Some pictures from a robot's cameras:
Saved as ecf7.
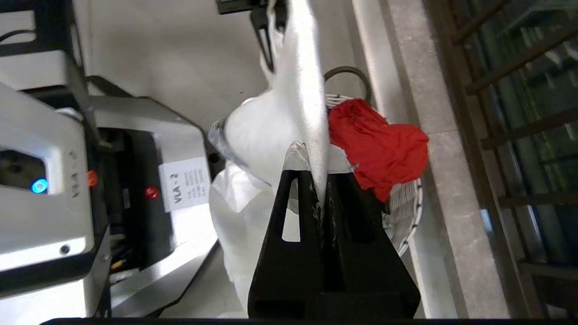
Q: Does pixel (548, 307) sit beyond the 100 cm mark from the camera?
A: Nope
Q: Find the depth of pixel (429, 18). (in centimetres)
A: The camera is 73.5 cm from pixel (429, 18).
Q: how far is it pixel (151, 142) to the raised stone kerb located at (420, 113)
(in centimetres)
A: Straight line: 62.2 cm.
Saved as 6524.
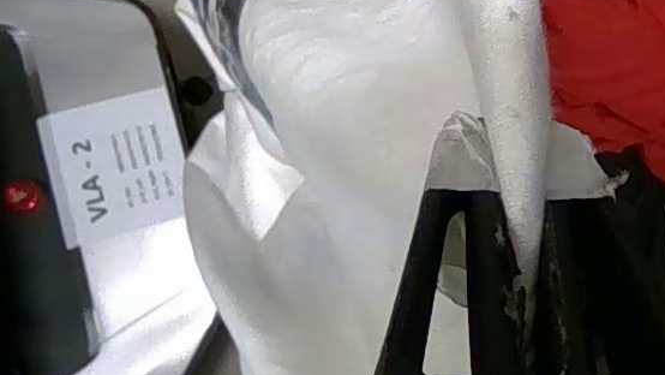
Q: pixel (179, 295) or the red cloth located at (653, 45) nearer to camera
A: The red cloth located at (653, 45) is closest.
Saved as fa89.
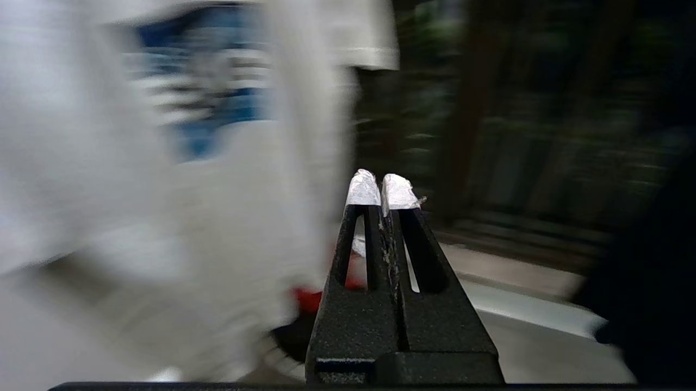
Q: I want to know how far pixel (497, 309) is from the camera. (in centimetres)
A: It's 111.8 cm away.
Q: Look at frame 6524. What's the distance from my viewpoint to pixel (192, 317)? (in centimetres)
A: Its depth is about 61.1 cm.
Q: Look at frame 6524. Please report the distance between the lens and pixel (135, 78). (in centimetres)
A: The depth is 63.4 cm.
